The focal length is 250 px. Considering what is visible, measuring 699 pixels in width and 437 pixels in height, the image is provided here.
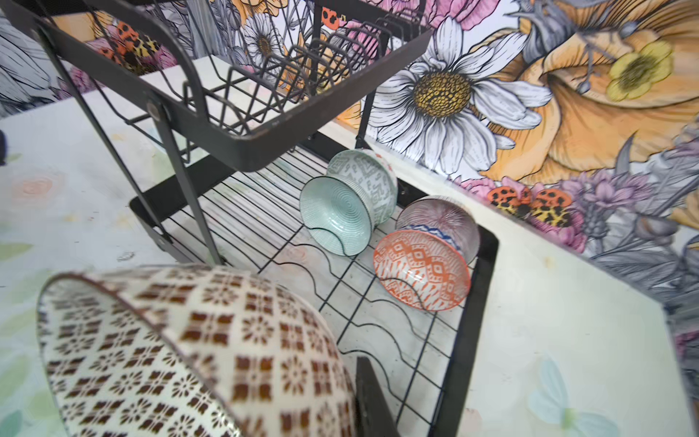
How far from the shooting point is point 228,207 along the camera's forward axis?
384 mm

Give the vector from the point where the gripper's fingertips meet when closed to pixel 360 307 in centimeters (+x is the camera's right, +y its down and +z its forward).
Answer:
(2.5, 4.6, 23.5)

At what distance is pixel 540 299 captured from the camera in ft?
1.301

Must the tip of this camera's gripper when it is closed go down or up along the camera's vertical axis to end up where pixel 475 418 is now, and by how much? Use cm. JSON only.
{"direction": "down", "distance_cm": 15.3}

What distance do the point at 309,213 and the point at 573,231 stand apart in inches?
20.57

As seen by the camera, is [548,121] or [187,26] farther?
[187,26]

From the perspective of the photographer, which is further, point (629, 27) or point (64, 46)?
point (629, 27)

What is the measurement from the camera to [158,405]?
0.103m

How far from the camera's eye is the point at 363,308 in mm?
330

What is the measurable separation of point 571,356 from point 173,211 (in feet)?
1.952

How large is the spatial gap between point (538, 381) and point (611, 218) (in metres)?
0.326

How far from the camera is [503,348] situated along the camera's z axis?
33.8cm

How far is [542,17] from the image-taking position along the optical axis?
34.2 cm

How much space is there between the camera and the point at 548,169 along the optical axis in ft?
1.457

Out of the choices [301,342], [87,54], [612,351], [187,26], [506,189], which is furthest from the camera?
[187,26]

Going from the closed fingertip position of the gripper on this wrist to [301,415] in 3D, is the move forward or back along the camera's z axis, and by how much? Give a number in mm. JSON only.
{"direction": "back", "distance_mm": 45}

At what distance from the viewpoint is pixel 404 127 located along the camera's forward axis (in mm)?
540

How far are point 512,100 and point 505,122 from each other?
3.4 centimetres

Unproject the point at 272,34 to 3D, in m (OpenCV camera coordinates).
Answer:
(-0.167, -0.436, 0.578)

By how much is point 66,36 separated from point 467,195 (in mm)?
559

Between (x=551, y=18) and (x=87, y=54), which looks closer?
(x=87, y=54)

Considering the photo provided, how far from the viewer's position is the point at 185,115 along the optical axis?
0.353 feet

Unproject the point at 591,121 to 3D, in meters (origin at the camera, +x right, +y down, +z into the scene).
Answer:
(0.383, -0.160, 0.377)

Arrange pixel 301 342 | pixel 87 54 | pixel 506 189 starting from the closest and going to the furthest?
pixel 301 342
pixel 87 54
pixel 506 189

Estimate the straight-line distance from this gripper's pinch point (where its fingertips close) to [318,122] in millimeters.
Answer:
116

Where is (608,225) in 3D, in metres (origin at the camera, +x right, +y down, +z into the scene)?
(0.486, -0.012, 0.447)

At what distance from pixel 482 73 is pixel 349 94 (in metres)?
0.387
